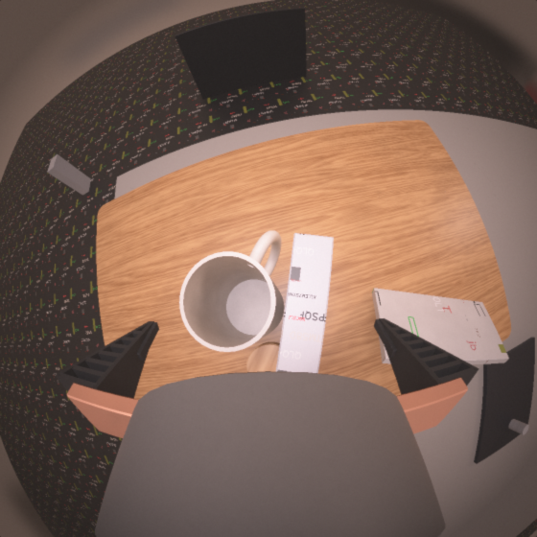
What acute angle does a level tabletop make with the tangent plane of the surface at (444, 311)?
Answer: 41 deg
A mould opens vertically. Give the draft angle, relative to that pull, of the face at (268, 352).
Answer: 90 deg
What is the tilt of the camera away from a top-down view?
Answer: 13 deg
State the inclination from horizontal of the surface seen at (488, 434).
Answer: 0 deg
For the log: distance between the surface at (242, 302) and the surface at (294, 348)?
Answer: 15.9 cm
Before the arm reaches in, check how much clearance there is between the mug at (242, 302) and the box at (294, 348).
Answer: 0.8 cm
